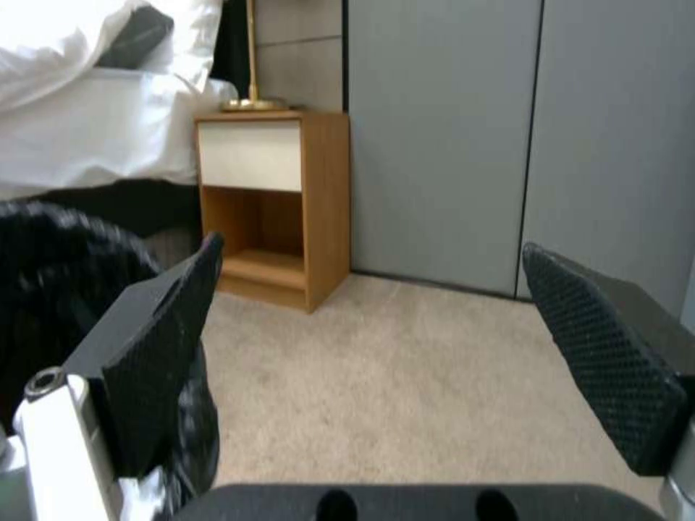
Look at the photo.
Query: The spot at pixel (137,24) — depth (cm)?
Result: about 95.8 centimetres
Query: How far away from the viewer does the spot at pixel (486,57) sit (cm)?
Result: about 101.8 centimetres
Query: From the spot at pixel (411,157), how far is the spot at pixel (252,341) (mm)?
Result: about 662 millimetres
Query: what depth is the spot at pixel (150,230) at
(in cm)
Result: about 101.2 centimetres
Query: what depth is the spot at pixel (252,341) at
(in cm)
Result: about 88.2 centimetres
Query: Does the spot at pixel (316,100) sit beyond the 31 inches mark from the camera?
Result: yes
